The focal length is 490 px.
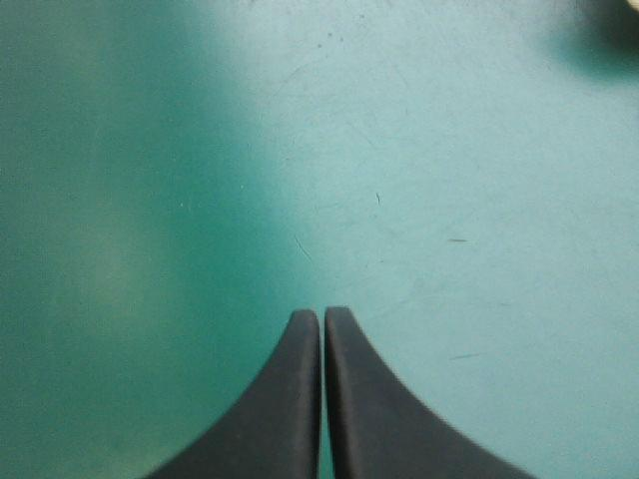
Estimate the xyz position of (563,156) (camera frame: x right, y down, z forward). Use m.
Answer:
(0.145, -0.034, 0.291)

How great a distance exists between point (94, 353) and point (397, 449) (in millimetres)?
239

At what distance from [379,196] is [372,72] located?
10.3 centimetres

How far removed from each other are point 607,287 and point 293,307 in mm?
158

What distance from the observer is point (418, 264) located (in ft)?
0.870

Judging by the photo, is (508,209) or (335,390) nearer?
(335,390)

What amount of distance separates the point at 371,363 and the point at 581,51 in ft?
1.062

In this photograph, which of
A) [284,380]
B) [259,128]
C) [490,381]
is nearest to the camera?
[284,380]

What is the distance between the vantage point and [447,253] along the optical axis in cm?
26.7

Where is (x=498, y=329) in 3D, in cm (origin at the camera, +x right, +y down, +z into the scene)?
(9.0, 5.7, 24.4)

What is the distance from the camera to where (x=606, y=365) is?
23.0cm

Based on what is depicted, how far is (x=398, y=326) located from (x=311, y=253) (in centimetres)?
6.2

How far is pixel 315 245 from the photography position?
278 millimetres

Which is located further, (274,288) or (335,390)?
(274,288)

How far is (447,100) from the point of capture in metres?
0.323

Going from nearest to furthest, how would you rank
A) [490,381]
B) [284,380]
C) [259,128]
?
[284,380]
[490,381]
[259,128]

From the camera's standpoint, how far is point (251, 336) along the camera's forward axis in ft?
0.839

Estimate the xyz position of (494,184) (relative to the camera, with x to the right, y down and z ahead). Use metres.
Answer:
(0.103, -0.018, 0.286)

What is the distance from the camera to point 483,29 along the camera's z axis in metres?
0.352

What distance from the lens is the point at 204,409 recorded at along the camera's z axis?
24.1 centimetres

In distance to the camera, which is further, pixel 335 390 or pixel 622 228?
pixel 622 228

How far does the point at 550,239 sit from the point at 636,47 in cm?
16.3

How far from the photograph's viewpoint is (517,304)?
0.249m
